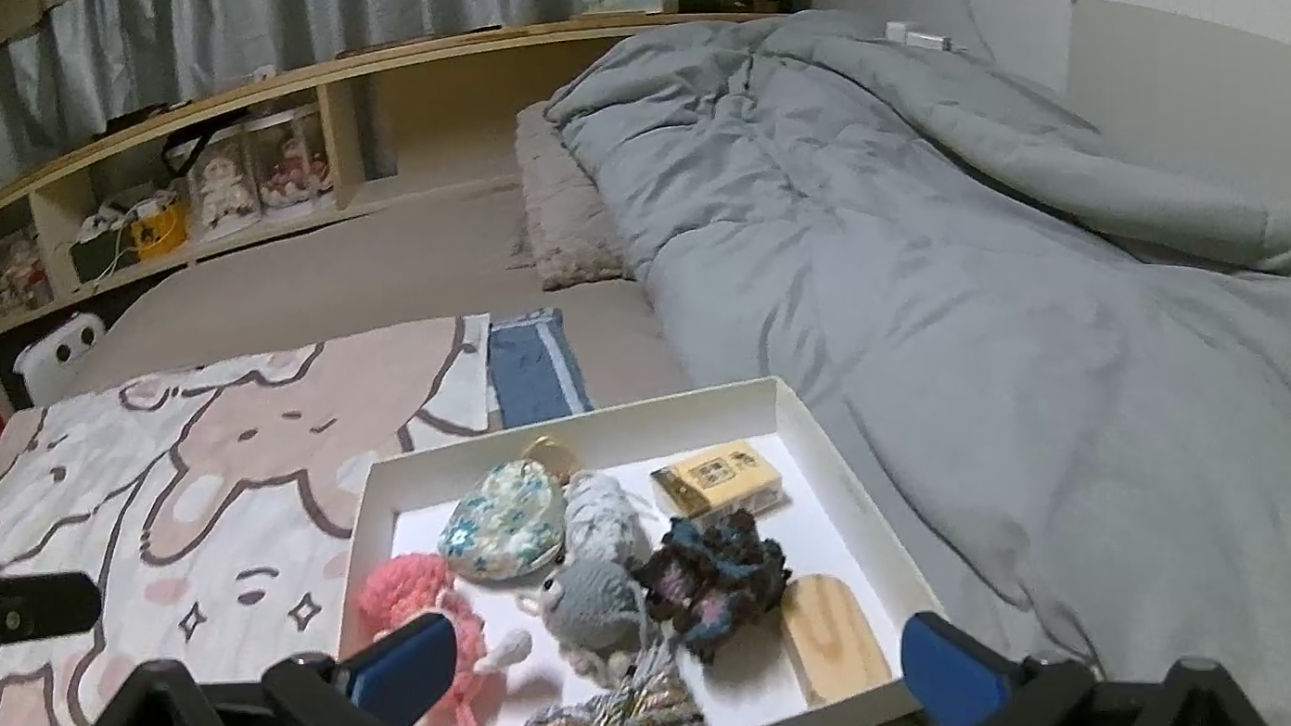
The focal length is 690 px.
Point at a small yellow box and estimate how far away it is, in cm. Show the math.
Position in the image: (703, 489)
Endpoints: (657, 497), (776, 470)
Apparent span = √((776 - 657)² + (497 - 470)²) = 122 px
Actual span ≈ 8.2 cm
Distance from the camera = focal length × actual span / apparent span = 690 × 8.2 / 122 = 46.4 cm
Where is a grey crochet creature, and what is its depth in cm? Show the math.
Position in the image: (589, 605)
Endpoints: (560, 647), (635, 583)
Apparent span = √((635 - 560)² + (647 - 583)²) = 99 px
Actual span ≈ 5.4 cm
Distance from the camera = focal length × actual span / apparent span = 690 × 5.4 / 99 = 37.6 cm
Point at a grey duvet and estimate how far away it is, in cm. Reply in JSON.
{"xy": [1120, 396], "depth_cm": 33.8}
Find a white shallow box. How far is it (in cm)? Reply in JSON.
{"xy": [826, 526], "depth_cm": 45.3}
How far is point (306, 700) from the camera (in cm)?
7.1
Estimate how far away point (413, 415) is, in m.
0.594
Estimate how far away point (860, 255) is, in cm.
53.0
